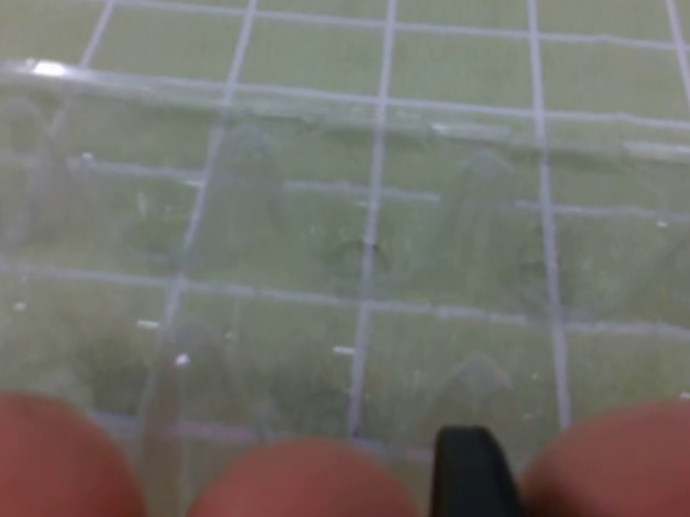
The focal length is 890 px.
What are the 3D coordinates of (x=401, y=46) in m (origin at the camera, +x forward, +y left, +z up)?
(0.321, -0.020, 0.076)

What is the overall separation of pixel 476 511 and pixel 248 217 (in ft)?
0.57

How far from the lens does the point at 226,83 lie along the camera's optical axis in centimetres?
29.8

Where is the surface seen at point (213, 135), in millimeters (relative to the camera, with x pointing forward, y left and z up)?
(280, 41, 39)

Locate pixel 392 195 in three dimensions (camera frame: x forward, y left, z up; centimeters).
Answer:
(26.7, -1.4, 1.9)

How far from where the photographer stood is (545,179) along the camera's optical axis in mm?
277

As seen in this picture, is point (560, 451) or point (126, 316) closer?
point (560, 451)

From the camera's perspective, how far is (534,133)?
0.955ft

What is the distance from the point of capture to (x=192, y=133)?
11.01 inches

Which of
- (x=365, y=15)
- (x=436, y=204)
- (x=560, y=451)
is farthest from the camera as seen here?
(x=365, y=15)

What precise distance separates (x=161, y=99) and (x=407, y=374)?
12.8 cm

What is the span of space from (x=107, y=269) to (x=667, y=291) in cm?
15.2

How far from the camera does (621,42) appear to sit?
331 millimetres

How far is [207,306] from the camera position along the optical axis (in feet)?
0.77

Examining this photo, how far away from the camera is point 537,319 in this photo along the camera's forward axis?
0.786 ft

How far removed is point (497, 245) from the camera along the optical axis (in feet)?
0.84

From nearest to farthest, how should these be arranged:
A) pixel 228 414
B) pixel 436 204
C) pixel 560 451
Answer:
pixel 560 451 < pixel 228 414 < pixel 436 204

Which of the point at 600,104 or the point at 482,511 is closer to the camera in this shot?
the point at 482,511

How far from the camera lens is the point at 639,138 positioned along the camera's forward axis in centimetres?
29.4

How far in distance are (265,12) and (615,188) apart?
0.14m

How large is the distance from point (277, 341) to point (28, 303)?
0.07 metres

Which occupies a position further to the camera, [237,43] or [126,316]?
[237,43]

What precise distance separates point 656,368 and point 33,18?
23.6cm
